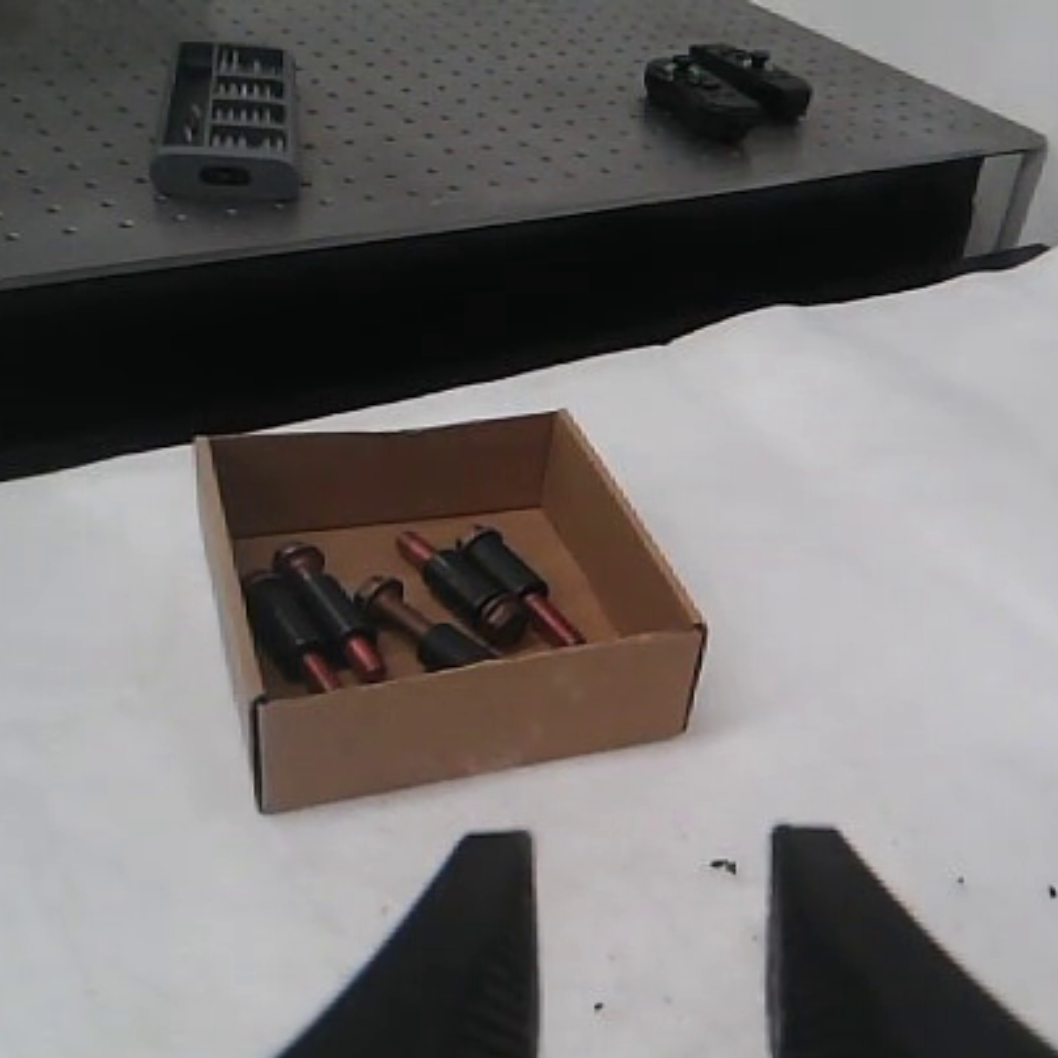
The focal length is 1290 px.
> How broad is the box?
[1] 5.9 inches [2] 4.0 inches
[1] 5.9 inches
